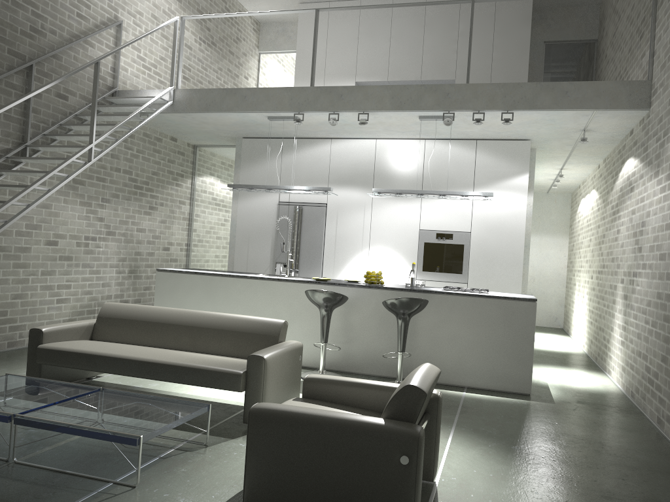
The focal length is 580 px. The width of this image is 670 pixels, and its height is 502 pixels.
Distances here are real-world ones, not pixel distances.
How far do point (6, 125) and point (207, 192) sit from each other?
3.84m

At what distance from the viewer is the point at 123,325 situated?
17.0 ft

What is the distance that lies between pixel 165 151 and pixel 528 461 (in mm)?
7143

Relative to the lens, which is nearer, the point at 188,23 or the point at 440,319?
the point at 440,319

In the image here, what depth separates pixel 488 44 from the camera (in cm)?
997

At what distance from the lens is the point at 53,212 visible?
6.89 m

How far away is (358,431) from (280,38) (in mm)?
10725

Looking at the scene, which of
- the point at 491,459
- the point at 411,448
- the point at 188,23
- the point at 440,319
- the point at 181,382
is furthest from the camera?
the point at 188,23

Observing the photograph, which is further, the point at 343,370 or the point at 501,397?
the point at 343,370

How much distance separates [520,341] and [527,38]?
20.1 ft

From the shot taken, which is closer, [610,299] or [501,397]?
[501,397]

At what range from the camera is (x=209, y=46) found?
398 inches

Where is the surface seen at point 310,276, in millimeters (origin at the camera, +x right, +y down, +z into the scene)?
(-358, 368, 8476)

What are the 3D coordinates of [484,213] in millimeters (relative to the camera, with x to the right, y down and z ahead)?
(2023, -509, 7853)

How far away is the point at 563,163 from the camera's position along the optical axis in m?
9.34

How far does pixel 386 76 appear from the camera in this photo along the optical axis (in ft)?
34.3

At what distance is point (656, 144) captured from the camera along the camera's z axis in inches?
221

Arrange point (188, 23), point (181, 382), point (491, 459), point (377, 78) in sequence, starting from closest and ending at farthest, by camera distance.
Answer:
1. point (491, 459)
2. point (181, 382)
3. point (188, 23)
4. point (377, 78)

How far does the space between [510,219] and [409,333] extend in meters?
2.55

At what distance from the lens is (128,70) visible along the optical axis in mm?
8051

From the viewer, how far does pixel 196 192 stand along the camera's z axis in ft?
32.2

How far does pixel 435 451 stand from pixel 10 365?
442cm

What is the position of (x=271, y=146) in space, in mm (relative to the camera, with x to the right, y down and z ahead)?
(-962, -1573, 8746)
